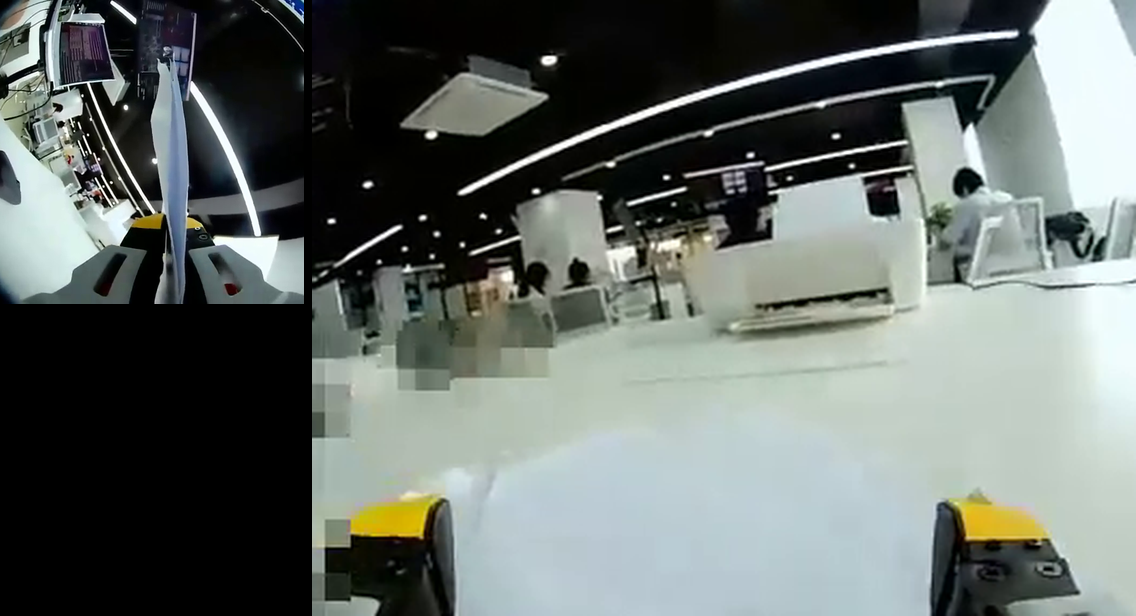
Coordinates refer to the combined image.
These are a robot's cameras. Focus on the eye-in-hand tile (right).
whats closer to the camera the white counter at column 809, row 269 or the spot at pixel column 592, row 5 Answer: The white counter at column 809, row 269.
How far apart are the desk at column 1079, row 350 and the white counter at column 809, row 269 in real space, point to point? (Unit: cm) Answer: Around 48.9 centimeters.
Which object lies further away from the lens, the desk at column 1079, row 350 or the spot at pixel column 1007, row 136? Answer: The spot at pixel column 1007, row 136.
